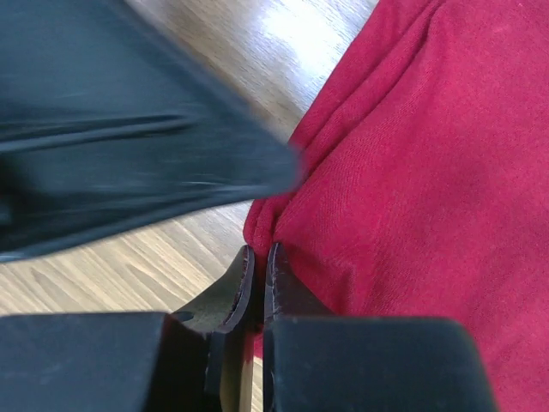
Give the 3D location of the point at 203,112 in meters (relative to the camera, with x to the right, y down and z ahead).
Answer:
(-0.018, -0.023, 0.082)

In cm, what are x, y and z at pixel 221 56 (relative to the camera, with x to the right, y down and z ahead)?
(-3.0, -8.4, 18.6)

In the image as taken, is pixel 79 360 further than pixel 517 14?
No

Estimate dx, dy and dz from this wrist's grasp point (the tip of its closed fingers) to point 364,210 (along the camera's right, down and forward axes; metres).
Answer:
(0.046, -0.018, 0.007)

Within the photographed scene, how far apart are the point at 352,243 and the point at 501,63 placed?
101 millimetres

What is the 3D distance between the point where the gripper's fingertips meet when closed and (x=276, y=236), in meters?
0.009

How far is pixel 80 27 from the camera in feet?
0.224

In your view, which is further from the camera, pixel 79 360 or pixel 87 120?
pixel 87 120

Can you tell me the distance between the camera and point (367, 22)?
14.9 cm

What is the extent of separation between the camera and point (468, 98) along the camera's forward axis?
14.9 cm

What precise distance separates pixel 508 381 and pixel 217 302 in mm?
169

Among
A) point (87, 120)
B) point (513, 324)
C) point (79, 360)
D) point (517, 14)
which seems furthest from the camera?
point (513, 324)

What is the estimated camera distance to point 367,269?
0.536 ft

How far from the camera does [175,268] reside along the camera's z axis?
0.757 feet

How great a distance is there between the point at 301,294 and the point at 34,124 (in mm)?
74

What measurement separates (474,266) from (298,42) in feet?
0.466

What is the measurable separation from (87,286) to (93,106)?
0.730 ft

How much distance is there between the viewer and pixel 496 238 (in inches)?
6.27

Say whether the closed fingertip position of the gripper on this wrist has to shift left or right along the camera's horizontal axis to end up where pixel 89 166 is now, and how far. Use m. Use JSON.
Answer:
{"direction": "left", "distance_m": 0.040}

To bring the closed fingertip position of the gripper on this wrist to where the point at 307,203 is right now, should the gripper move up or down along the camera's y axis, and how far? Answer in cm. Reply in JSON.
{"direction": "up", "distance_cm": 2.1}

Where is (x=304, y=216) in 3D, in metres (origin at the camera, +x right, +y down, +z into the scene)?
(0.013, 0.004, 0.153)

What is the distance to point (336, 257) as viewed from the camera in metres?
0.159

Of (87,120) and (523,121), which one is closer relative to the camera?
(87,120)

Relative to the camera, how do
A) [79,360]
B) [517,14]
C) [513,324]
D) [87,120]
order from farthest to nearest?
[513,324]
[517,14]
[87,120]
[79,360]

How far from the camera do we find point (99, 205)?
0.277ft

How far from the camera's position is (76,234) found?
0.268 feet
